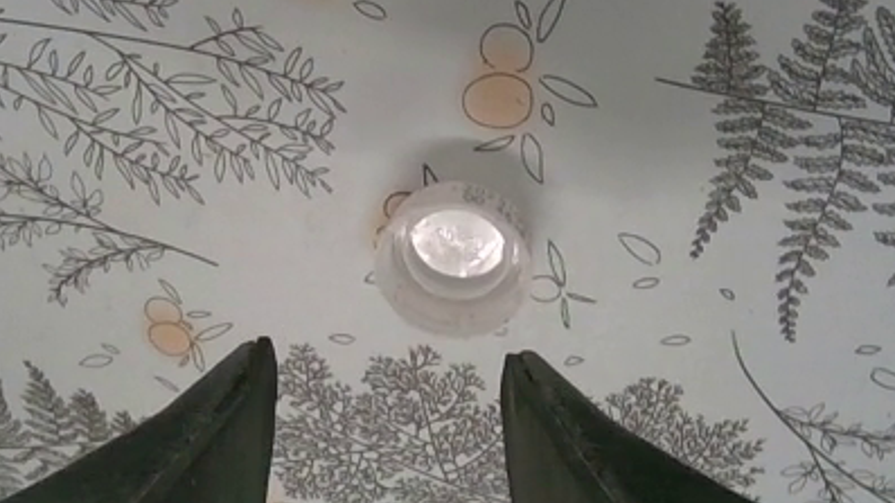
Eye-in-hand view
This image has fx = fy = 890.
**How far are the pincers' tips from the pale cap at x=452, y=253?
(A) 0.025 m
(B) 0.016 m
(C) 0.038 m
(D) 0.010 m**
C

